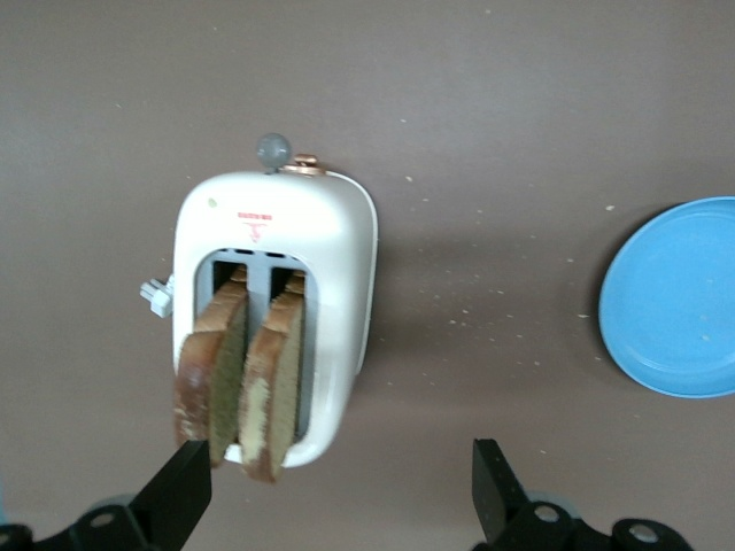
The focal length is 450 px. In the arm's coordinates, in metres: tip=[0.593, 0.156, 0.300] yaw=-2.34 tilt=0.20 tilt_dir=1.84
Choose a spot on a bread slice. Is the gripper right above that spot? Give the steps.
Bread slice: at (269, 398)
Going straight down, the gripper lands at: (391, 264)
Error right in the picture ≈ -0.056 m
Error up in the picture ≈ -0.026 m
Picture right, in the arm's axes = (cos(yaw), sin(yaw)) = (cos(-2.34), sin(-2.34)) = (-0.696, -0.718)
Picture up, in the arm's axes = (-sin(yaw), cos(yaw)) = (0.718, -0.696)
Move = error right × picture right + error up × picture up = -0.056 × (-0.696, -0.718) + (-0.026) × (0.718, -0.696) = (0.020, 0.058) m
Goal = tip + move = (0.593, 0.156) + (0.020, 0.058) = (0.613, 0.214) m
Length of the move = √(0.020² + 0.058²) = 0.061 m
Lined up (within 0.02 m)? 0.061 ≥ 0.02, so no
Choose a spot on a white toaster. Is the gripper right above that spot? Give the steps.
White toaster: at (302, 217)
Going straight down, the gripper lands at: (391, 264)
Error right in the picture ≈ -0.049 m
Error up in the picture ≈ 0.068 m
Picture right, in the arm's axes = (cos(yaw), sin(yaw)) = (cos(-2.34), sin(-2.34)) = (-0.696, -0.718)
Picture up, in the arm's axes = (-sin(yaw), cos(yaw)) = (0.718, -0.696)
Move = error right × picture right + error up × picture up = -0.049 × (-0.696, -0.718) + 0.068 × (0.718, -0.696) = (0.083, -0.012) m
Goal = tip + move = (0.593, 0.156) + (0.083, -0.012) = (0.676, 0.144) m
Length of the move = √(0.083² + (-0.012)²) = 0.084 m
Lined up (within 0.02 m)? 0.084 ≥ 0.02, so no
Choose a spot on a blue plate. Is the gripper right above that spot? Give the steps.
Blue plate: at (667, 301)
Going straight down, the gripper lands at: (391, 264)
Error right in the picture ≈ 0.275 m
Error up in the picture ≈ -0.035 m
Picture right, in the arm's axes = (cos(yaw), sin(yaw)) = (cos(-2.34), sin(-2.34)) = (-0.696, -0.718)
Picture up, in the arm's axes = (-sin(yaw), cos(yaw)) = (0.718, -0.696)
Move = error right × picture right + error up × picture up = 0.275 × (-0.696, -0.718) + (-0.035) × (0.718, -0.696) = (-0.217, -0.173) m
Goal = tip + move = (0.593, 0.156) + (-0.217, -0.173) = (0.376, -0.017) m
Length of the move = √((-0.217)² + (-0.173)²) = 0.278 m
Lined up (within 0.02 m)? 0.278 ≥ 0.02, so no
